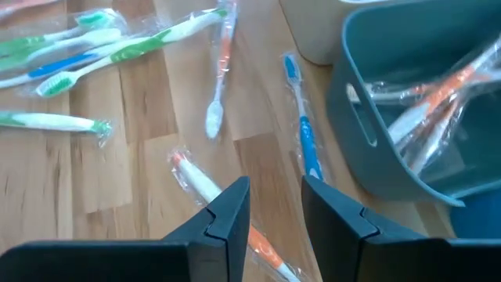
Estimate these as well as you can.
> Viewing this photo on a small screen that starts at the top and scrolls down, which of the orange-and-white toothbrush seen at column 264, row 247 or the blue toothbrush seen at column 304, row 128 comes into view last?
the orange-and-white toothbrush
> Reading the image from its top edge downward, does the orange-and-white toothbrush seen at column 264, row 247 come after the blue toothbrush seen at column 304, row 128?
yes
